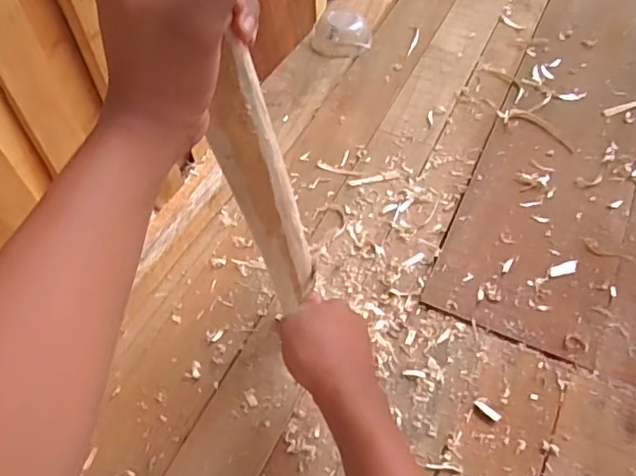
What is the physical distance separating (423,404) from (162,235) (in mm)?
343

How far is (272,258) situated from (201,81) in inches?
9.16

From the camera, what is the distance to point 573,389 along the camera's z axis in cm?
57.6

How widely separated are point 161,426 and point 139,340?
3.95 inches

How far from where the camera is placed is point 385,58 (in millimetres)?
885

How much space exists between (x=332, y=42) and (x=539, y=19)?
35.4 centimetres

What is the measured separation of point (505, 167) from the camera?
741 millimetres

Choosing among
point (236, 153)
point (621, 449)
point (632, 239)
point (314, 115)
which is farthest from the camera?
point (314, 115)

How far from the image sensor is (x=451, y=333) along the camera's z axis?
0.616m

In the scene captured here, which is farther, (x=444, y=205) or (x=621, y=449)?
(x=444, y=205)

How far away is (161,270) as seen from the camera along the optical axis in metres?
0.654

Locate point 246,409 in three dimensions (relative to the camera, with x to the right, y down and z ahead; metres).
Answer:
(-0.074, 0.177, 0.576)

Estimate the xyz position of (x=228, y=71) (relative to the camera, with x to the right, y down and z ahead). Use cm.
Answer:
(-5.3, -9.8, 32.8)

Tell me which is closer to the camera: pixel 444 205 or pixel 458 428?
pixel 458 428

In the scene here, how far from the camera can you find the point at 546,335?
2.008ft

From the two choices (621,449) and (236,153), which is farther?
(621,449)

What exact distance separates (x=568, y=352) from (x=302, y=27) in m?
0.633

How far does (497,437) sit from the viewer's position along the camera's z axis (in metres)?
0.557

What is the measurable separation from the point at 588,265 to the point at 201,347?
1.486 ft

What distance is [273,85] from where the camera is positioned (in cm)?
85.6

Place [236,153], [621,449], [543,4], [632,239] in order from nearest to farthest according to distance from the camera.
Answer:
[236,153] → [621,449] → [632,239] → [543,4]

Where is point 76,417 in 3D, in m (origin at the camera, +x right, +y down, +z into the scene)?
(-0.103, 0.076, 0.237)

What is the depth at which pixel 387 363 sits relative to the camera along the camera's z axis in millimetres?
602
